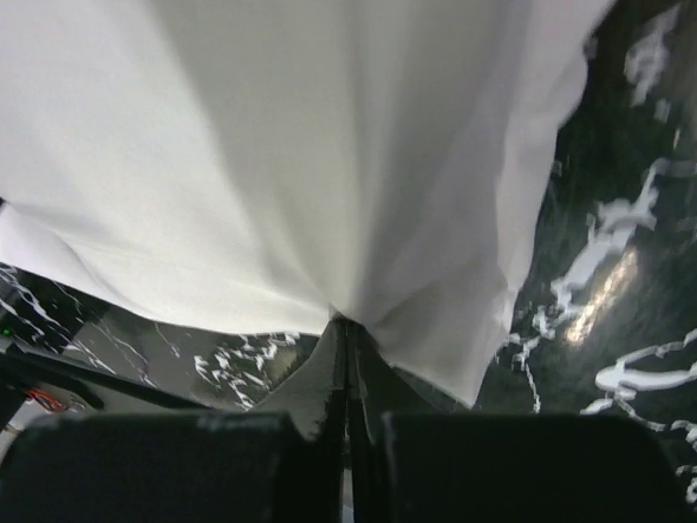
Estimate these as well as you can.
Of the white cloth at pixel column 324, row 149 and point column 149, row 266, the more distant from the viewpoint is point column 149, row 266.
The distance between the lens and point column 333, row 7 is 8 cm.
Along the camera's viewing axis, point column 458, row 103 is 9 cm out.
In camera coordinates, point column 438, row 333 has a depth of 14 cm.
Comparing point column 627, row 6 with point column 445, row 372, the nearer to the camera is point column 627, row 6.
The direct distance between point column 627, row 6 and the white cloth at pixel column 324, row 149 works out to 6 cm.
